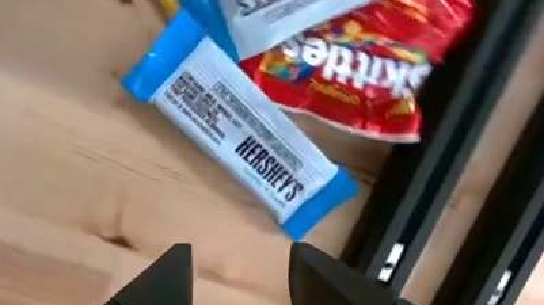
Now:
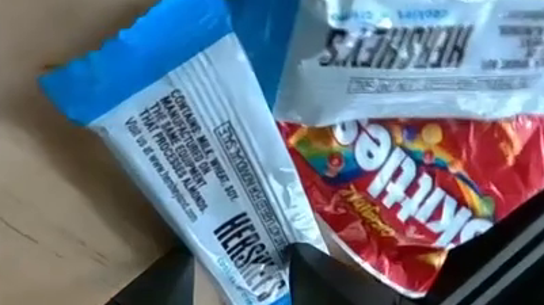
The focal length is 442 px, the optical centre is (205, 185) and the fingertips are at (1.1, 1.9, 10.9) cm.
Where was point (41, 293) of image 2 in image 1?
[152, 206]
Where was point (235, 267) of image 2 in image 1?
[259, 174]
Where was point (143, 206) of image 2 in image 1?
[190, 137]
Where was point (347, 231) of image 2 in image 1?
[327, 111]
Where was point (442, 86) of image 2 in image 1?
out of view
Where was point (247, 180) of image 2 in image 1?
[244, 115]
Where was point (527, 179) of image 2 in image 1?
[441, 26]
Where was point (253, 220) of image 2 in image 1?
[258, 140]
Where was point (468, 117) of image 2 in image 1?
[363, 3]
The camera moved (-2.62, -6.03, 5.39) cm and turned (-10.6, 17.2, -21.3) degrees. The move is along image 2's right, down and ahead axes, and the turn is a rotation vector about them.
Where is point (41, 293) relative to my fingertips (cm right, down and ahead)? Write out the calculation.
Same point in image 1: (152, 206)
Lens distortion: small
With the camera's turn undone = (152, 206) rotated by (10.6, -17.2, 21.3) degrees = (21, 74)
Disparity in y = 74 - 293 = -219 px
Pixels from centre = 74 - 185 = -111 px
Depth = (focal length * move down - pixels from centre * move ahead) / disparity = (442 * (-6.03) - (-111) * 5.39) / (-219) = (-2665.26 - (-598.29)) / (-219) = -2066.97 / (-219) = 9.4 cm
Right of the camera = (x - centre x) * depth / focal length = (41 - 205) * 9.4 / 442 = -3.5 cm
Down from the camera = (y - centre y) * depth / focal length = (293 - 185) * 9.4 / 442 = 2.3 cm
From the fingertips = (right, down, depth) - fingertips = (-3.5, 2.3, 9.4) - (1.1, 1.9, 10.9) = (-4.6, 0.4, -1.5) cm
Between the fingers? maybe
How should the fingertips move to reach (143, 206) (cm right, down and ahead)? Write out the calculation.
Same point in image 1: (190, 137)
Lens distortion: small
With the camera's turn undone = (190, 137) rotated by (10.6, -17.2, 21.3) degrees = (88, 20)
Disparity in y = 20 - 206 = -186 px
Pixels from centre = 20 - 185 = -165 px
Depth = (focal length * move down - pixels from centre * move ahead) / disparity = (442 * (-6.03) - (-165) * 5.39) / (-186) = (-2665.26 - (-889.35)) / (-186) = -1775.91 / (-186) = 9.5 cm
Right of the camera = (x - centre x) * depth / focal length = (143 - 205) * 9.5 / 442 = -1.3 cm
Down from the camera = (y - centre y) * depth / focal length = (206 - 185) * 9.5 / 442 = 0.5 cm
From the fingertips = (right, down, depth) - fingertips = (-1.3, 0.5, 9.5) - (1.1, 1.9, 10.9) = (-2.4, -1.4, -1.4) cm
Between the fingers? maybe
